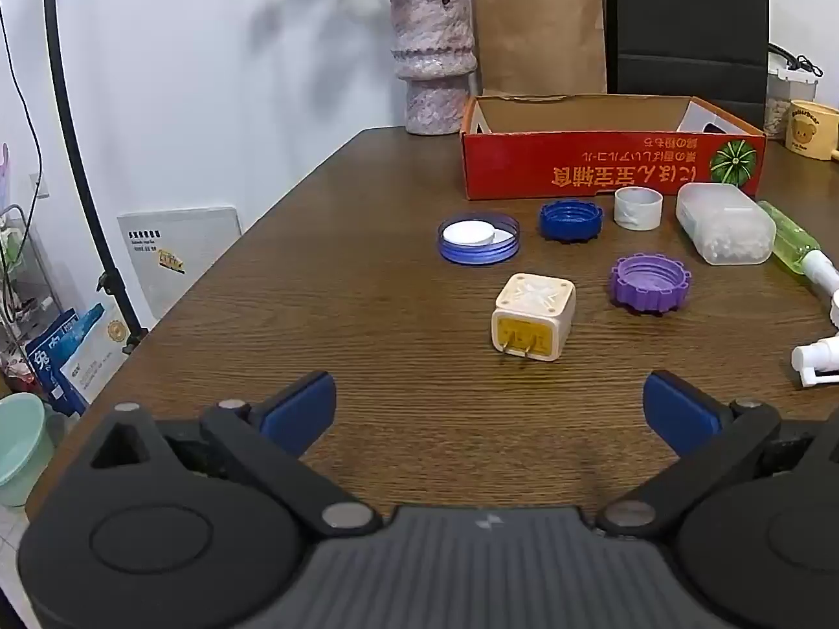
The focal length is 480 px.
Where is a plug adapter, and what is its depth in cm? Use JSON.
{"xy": [534, 317], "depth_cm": 26.8}
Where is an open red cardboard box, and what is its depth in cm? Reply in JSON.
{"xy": [614, 164], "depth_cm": 48.2}
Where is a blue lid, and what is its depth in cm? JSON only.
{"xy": [479, 239], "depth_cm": 38.4}
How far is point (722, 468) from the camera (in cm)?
6.8
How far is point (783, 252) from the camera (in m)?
0.351
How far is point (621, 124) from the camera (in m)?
0.691
